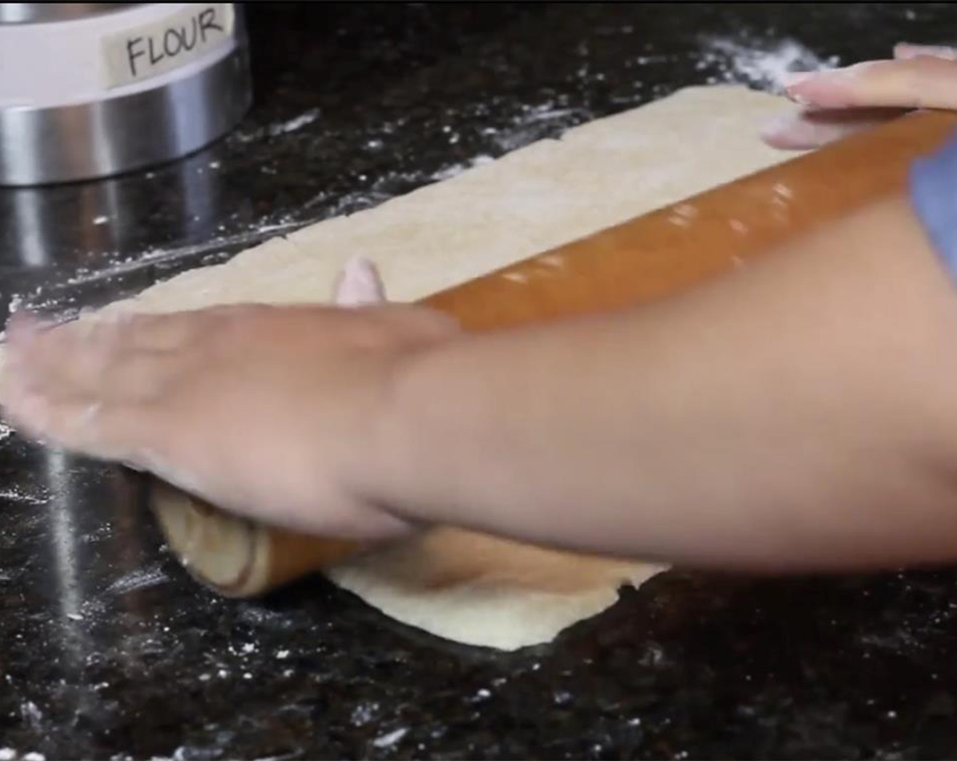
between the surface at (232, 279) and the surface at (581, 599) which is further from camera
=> The surface at (232, 279).
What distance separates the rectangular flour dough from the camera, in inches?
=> 45.7 inches.
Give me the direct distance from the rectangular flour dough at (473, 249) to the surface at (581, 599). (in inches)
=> 10.5 inches.
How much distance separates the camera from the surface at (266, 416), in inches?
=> 34.5 inches.
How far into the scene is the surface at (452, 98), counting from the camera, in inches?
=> 53.3 inches.
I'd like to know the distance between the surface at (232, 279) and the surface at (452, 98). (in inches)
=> 10.3 inches.
